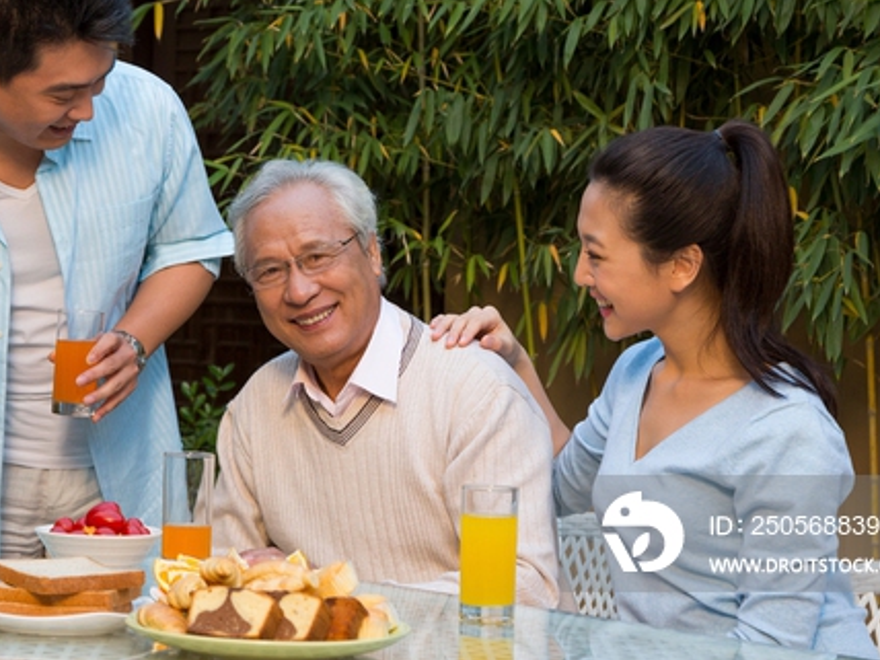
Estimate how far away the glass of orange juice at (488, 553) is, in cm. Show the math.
Endpoints: (490, 485), (485, 622)
Physical size ≈ 15.2 cm
Apparent size = √((490 − 485)² + (622 − 485)²) = 137 px
Focal length ≈ 1720 px
Distance from the camera = focal length × physical size ÷ apparent size = 1720 × 15.2 ÷ 137 = 190.8 cm
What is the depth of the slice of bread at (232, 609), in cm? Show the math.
Endpoints: (188, 609), (276, 620)
Physical size ≈ 8.9 cm
Apparent size = √((276 − 188)² + (620 − 609)²) = 89 px
Distance from the camera = focal length × physical size ÷ apparent size = 1720 × 8.9 ÷ 89 = 172.0 cm
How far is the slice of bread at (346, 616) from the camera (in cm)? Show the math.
Endpoints: (328, 616), (368, 616)
Physical size ≈ 4.0 cm
Apparent size = 368 − 328 = 40 px
Distance from the camera = focal length × physical size ÷ apparent size = 1720 × 4.0 ÷ 40 = 172.0 cm
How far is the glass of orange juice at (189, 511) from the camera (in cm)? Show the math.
Endpoints: (192, 450), (189, 557)
Physical size ≈ 12.6 cm
Apparent size = √((192 − 189)² + (557 − 450)²) = 107 px
Distance from the camera = focal length × physical size ÷ apparent size = 1720 × 12.6 ÷ 107 = 202.5 cm
